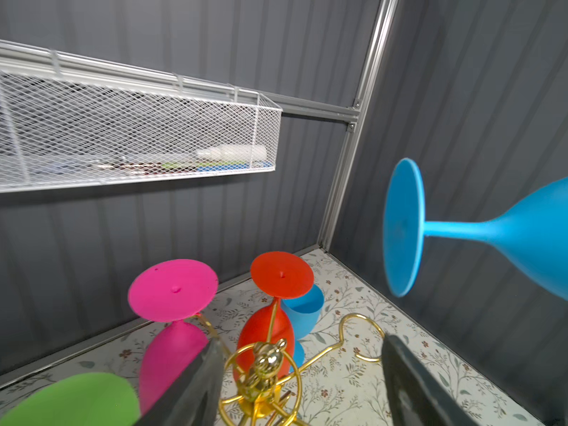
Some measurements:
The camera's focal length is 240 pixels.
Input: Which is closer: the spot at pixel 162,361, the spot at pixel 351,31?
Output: The spot at pixel 162,361
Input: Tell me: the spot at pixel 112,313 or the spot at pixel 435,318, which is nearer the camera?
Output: The spot at pixel 112,313
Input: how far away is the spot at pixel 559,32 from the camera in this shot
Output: Approximately 15.8 in
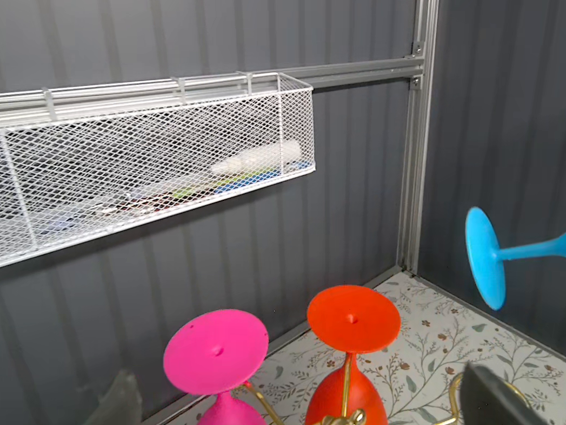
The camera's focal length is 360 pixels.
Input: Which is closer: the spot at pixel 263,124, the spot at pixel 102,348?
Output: The spot at pixel 263,124
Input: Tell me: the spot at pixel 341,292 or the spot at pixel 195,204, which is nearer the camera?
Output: The spot at pixel 341,292
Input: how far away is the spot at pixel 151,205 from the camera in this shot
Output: Approximately 15.5 in
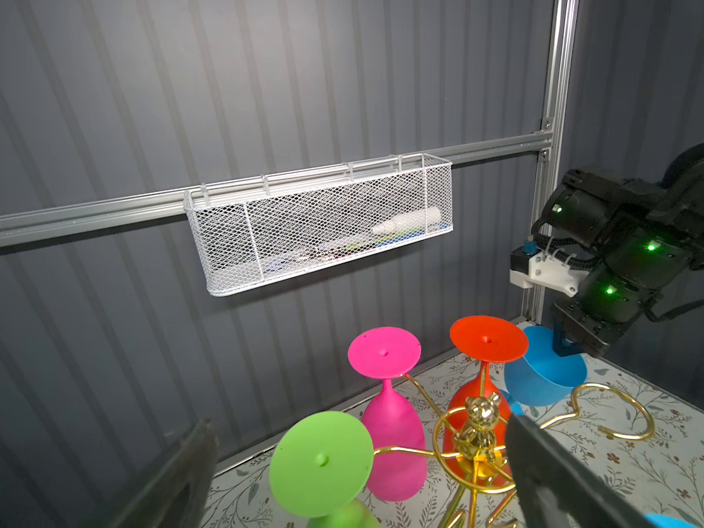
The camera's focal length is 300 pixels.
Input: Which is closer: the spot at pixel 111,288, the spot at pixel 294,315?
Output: The spot at pixel 111,288
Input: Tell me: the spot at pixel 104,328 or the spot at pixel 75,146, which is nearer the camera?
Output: The spot at pixel 75,146
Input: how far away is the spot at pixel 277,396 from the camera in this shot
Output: Approximately 24.0 in
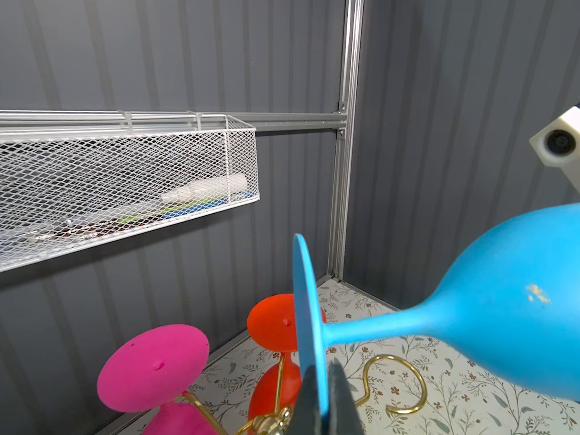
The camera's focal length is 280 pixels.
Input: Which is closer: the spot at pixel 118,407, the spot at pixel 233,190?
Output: The spot at pixel 118,407
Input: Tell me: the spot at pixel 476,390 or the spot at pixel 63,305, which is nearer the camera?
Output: The spot at pixel 63,305
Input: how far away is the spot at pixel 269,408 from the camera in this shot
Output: Approximately 11.0 in
